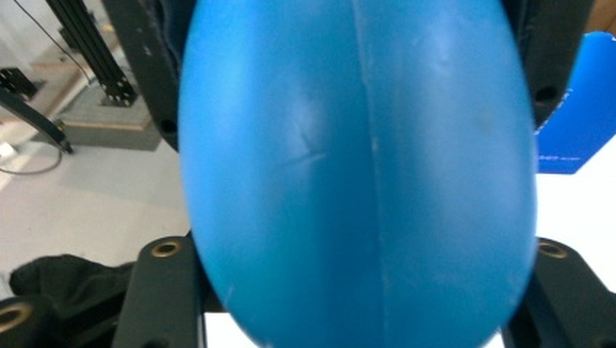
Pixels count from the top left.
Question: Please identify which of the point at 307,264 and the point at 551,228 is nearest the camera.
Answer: The point at 307,264 is closer.

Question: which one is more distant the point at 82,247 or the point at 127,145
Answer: Looks like the point at 127,145.

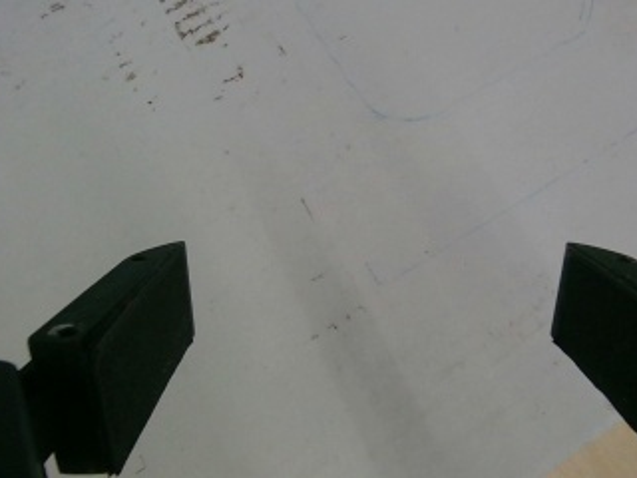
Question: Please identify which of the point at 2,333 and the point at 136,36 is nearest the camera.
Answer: The point at 2,333 is closer.

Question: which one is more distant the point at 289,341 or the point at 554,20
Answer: Looks like the point at 554,20.

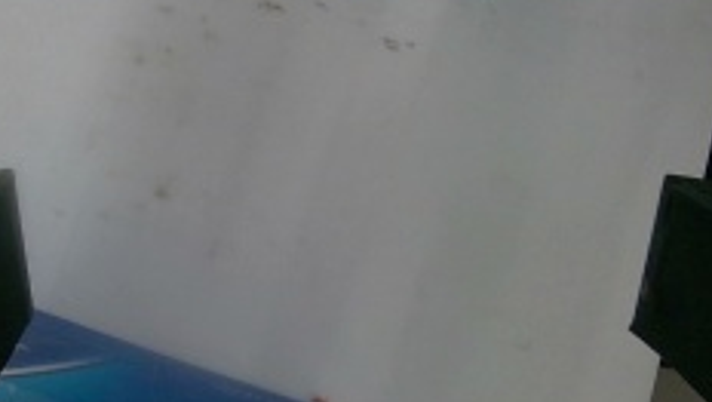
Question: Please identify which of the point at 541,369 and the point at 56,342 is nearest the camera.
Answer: The point at 56,342 is closer.

